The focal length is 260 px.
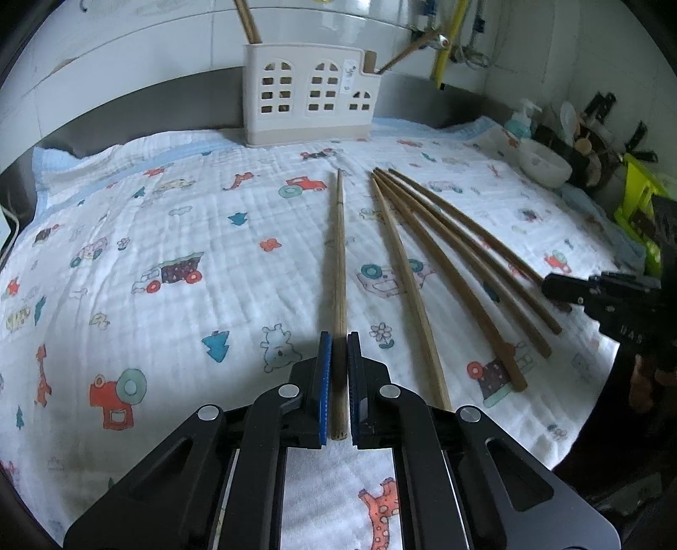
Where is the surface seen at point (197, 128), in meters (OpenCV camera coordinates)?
(-0.216, -0.224, 0.311)

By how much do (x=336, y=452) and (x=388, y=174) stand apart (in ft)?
0.81

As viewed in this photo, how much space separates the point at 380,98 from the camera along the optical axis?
16.05 inches

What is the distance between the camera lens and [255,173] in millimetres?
250

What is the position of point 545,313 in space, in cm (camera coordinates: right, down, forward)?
(15.6, 3.0, 15.0)

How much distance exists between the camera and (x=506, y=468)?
42 millimetres

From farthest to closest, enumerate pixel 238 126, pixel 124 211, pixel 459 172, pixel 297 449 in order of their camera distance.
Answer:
1. pixel 238 126
2. pixel 459 172
3. pixel 124 211
4. pixel 297 449

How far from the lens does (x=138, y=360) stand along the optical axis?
0.348 ft

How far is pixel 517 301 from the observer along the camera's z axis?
0.531ft

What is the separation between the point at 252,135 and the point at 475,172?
12.58 inches

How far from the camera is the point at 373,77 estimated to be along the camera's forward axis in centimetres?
28.7

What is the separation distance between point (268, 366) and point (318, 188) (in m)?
0.17

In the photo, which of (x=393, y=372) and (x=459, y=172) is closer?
(x=393, y=372)

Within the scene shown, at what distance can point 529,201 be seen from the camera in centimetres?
29.6

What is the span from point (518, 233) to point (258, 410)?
283 mm

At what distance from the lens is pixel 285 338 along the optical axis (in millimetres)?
131

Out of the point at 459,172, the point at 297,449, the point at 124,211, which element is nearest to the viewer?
the point at 297,449

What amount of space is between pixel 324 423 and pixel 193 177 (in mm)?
276

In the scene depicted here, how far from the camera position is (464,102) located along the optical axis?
1.574 ft

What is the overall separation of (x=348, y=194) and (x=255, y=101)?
0.18 m

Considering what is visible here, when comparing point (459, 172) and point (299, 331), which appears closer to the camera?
point (299, 331)

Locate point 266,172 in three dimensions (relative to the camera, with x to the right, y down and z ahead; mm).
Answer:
(-75, -108, 252)

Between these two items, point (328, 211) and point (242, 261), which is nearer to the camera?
point (242, 261)
